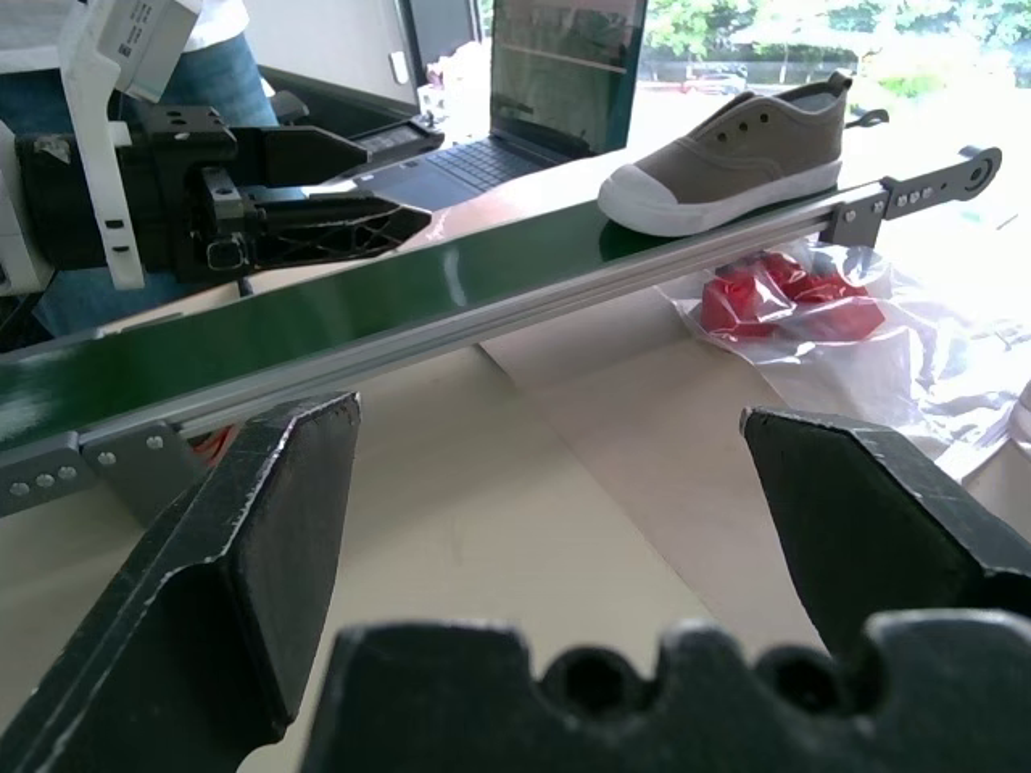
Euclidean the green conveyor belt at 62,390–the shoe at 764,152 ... 40 centimetres
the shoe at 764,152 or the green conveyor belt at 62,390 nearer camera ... the green conveyor belt
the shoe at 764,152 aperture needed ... 6 centimetres
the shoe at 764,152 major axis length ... 15 centimetres
